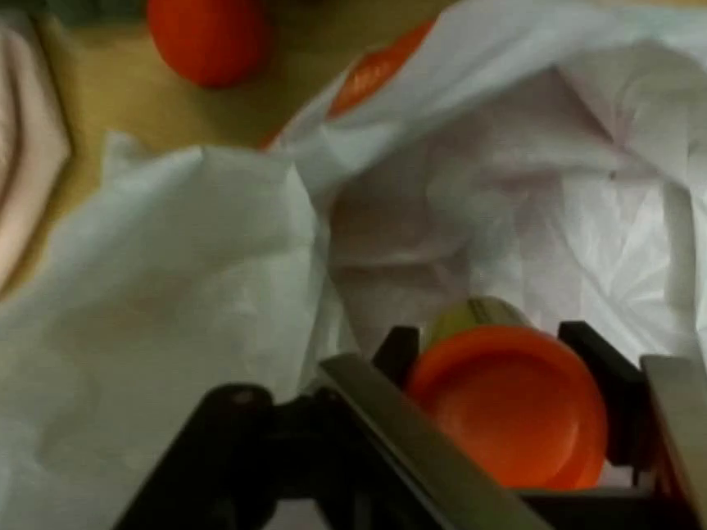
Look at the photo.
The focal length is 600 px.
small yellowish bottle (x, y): x=505, y=400
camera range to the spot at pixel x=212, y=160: 189 mm
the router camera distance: not in the image
